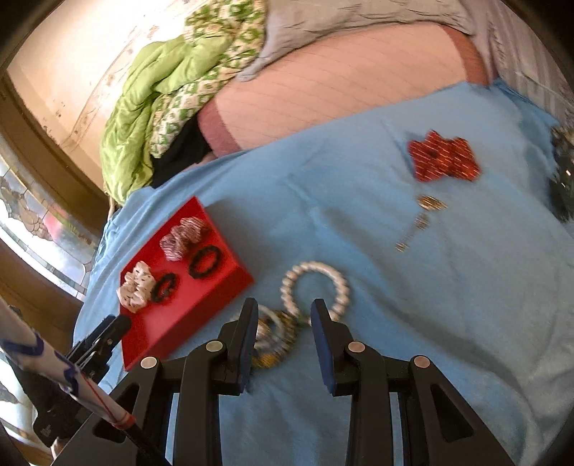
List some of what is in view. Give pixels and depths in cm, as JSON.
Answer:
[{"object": "red tray", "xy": [201, 315], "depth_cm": 23.7}]

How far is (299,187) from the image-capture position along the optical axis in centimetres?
31.2

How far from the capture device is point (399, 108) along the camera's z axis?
13.02 inches

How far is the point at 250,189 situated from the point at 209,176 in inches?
7.34

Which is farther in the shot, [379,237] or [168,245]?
[168,245]

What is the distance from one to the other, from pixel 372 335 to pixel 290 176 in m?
0.26

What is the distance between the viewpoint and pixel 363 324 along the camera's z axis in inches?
6.66

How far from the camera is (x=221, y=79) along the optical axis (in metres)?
0.40

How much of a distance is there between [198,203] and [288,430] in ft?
1.27

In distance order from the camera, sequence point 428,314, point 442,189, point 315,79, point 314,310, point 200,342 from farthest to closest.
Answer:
point 315,79 → point 200,342 → point 442,189 → point 428,314 → point 314,310

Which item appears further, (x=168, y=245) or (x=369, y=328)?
(x=168, y=245)

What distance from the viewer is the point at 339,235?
233mm

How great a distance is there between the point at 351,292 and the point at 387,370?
4.98 inches

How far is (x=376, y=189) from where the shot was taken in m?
0.24

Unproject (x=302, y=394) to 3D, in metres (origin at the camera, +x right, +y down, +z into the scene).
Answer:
(0.017, 0.124, 0.155)

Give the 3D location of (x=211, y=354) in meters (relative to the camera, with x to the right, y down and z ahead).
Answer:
(-0.026, 0.040, 0.072)

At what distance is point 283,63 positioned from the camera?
366 millimetres

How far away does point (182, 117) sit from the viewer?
470 millimetres
